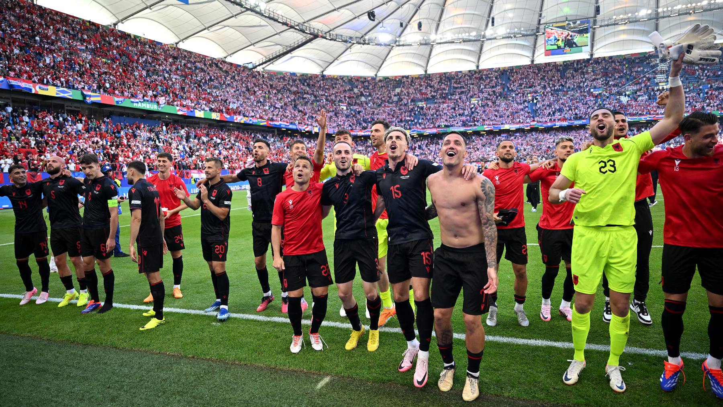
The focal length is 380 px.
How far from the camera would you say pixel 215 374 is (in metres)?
4.00

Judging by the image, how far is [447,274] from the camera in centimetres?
360

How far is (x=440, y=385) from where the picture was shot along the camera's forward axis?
11.8 ft

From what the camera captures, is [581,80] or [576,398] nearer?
[576,398]

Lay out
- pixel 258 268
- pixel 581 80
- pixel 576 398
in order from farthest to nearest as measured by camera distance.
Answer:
1. pixel 581 80
2. pixel 258 268
3. pixel 576 398

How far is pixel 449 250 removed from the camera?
11.9 feet

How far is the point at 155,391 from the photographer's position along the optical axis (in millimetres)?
3711

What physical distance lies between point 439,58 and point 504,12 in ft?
45.6

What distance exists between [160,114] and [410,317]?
129 ft

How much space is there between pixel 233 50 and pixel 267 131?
1022 cm

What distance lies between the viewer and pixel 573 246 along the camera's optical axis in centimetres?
378

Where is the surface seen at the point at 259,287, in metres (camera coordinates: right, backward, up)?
(-1.94, -7.24, -1.60)

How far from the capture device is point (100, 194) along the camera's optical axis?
19.9 ft

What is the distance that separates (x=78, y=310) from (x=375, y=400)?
18.0 ft

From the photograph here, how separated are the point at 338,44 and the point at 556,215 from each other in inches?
1897

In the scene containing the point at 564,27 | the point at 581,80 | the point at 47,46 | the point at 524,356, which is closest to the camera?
the point at 524,356

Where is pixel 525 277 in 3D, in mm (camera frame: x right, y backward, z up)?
(2220, -5152, -995)

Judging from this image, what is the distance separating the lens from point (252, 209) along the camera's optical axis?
623 cm

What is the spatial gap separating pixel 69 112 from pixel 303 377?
3528 centimetres

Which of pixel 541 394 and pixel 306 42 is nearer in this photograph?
pixel 541 394

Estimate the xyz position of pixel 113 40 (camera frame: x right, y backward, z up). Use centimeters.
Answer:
(-2247, -3450, 1474)

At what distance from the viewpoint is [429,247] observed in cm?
393
